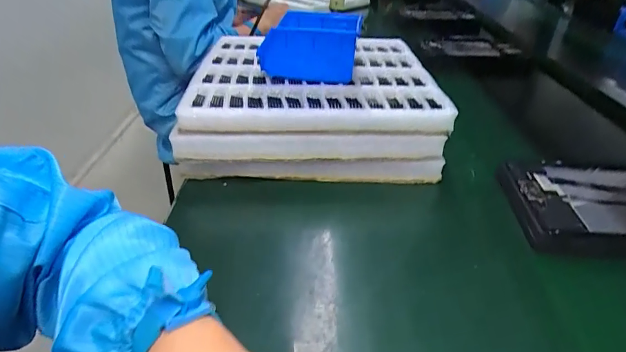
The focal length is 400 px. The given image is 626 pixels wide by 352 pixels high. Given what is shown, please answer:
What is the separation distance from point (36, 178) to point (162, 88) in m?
0.62

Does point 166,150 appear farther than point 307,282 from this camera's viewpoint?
Yes

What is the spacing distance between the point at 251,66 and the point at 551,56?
4.535ft

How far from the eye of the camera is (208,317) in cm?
23.6

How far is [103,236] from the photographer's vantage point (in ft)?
0.89

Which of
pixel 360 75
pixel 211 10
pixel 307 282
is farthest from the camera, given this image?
pixel 211 10

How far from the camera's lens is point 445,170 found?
49.4cm

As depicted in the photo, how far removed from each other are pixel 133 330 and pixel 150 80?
0.79 metres

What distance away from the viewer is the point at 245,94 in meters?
0.50

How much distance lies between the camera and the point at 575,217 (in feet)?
1.38

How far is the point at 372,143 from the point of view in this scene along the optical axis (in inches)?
18.61

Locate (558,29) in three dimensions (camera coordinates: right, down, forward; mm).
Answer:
(870, -520, 1410)

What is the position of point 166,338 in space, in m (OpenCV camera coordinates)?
(-0.079, 0.088, 0.215)

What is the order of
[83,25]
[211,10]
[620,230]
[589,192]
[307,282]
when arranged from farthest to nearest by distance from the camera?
1. [83,25]
2. [211,10]
3. [589,192]
4. [620,230]
5. [307,282]

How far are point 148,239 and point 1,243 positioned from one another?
0.271 feet

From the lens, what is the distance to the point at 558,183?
47.1cm

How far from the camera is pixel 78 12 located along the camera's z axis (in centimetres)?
103.6

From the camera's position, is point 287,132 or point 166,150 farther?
point 166,150

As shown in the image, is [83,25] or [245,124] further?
[83,25]

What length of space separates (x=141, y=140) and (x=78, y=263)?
0.96 m

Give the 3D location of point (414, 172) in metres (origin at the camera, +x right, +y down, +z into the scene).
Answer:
(0.126, -0.005, 0.493)

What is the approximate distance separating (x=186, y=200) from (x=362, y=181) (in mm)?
228

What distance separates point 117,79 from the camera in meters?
1.09
